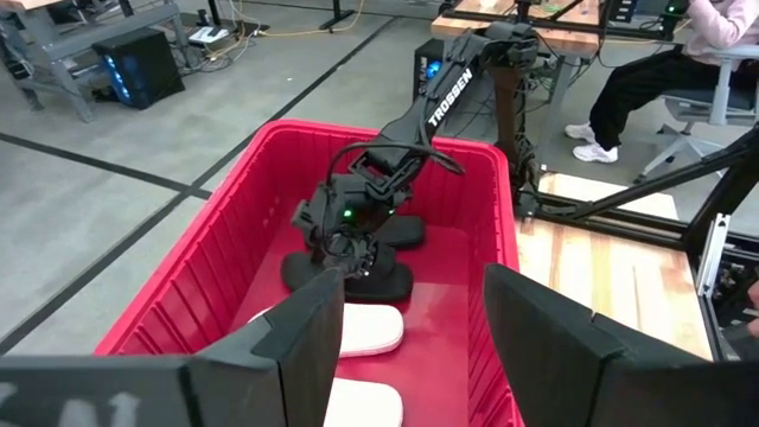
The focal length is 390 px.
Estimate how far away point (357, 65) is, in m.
3.54
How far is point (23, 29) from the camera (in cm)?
256.6
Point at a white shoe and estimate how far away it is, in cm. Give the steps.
Position in the image: (588, 153)
Opposite edges: (573, 151), (617, 154)
Size in the image = sqrt((617 - 573)**2 + (154 - 151)**2) = 44 px
Real size ~ 27.1 cm
Distance from the camera = focal length * real size / size in the image = 390 * 27.1 / 44 = 240.2 cm
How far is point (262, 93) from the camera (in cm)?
316.2
